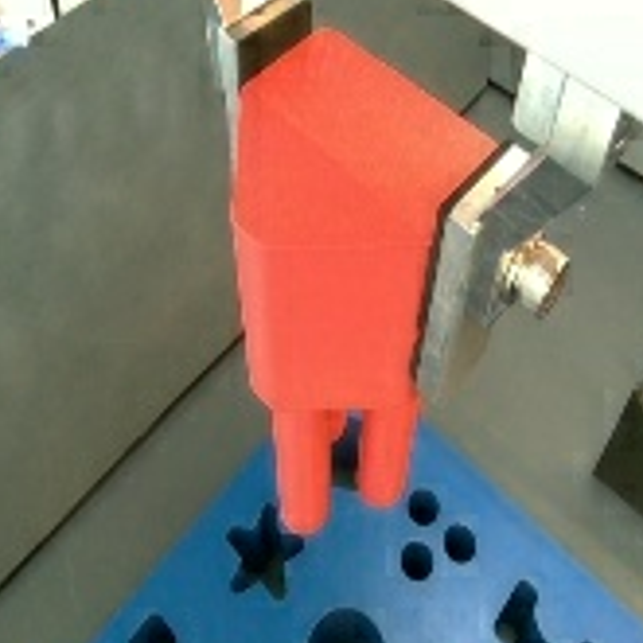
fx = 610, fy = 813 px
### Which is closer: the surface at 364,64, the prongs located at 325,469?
The surface at 364,64, it seems.

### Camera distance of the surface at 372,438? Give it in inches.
I'd say 6.8 in.

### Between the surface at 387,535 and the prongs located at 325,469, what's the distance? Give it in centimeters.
They're about 18.7 cm apart.

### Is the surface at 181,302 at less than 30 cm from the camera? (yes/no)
no

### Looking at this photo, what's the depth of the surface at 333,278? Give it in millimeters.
It's roughly 123 mm from the lens.

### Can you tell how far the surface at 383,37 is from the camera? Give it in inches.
Roughly 21.9 in.

